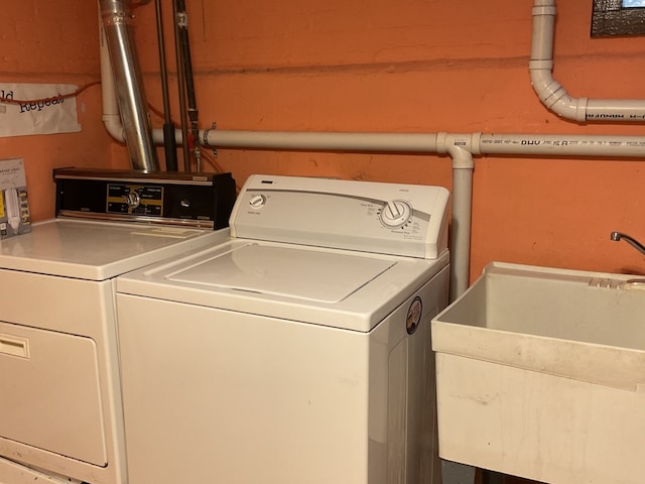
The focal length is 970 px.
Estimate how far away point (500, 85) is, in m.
2.741
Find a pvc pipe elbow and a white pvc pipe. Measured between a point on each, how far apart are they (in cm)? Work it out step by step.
Pvc pipe elbow: pixel (555, 93), depth ≈ 263.4 cm
White pvc pipe: pixel (323, 141), depth ≈ 293.0 cm
Difference across the image ≈ 63.8 cm
Depth difference = 293.0 − 263.4 = 29.6 cm
Distance = √(difference across the image² + depth difference²) = √(63.8² + 29.6²) = 70.3 cm
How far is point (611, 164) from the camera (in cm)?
265.7
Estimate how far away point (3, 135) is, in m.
2.897
